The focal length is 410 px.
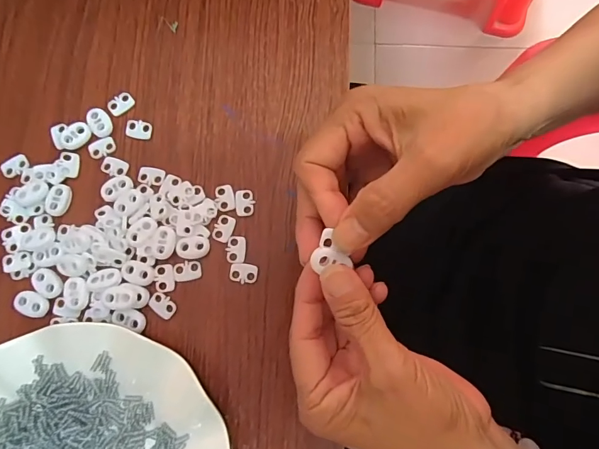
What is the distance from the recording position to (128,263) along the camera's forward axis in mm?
279

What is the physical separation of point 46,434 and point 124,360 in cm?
6.3

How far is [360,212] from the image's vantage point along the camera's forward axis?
0.20 meters

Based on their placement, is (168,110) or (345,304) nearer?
(345,304)

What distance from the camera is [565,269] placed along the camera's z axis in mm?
371

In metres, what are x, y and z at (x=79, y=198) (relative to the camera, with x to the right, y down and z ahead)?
(-0.157, -0.019, 0.292)

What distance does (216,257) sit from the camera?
28.3cm

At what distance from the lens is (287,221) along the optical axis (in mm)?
288

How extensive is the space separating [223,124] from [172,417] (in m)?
0.20

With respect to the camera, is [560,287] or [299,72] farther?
[560,287]

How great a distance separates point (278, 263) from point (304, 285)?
7.0 centimetres

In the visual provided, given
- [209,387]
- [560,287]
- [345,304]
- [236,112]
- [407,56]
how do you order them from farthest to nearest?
1. [407,56]
2. [560,287]
3. [236,112]
4. [209,387]
5. [345,304]

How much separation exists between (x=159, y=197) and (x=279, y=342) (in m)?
0.13

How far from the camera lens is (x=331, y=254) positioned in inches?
8.14

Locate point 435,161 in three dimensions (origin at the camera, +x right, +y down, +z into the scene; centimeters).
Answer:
(6.2, -2.9, 18.8)

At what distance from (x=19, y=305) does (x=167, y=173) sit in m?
0.13

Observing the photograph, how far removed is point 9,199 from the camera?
0.946 ft

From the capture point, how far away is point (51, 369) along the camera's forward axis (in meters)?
0.26

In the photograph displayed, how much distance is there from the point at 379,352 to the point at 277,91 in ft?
0.68

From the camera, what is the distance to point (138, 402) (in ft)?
0.85

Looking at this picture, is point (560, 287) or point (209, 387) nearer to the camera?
point (209, 387)

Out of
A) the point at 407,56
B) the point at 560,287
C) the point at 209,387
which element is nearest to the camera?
the point at 209,387

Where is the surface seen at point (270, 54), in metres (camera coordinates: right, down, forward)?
(-0.022, -0.131, 0.314)
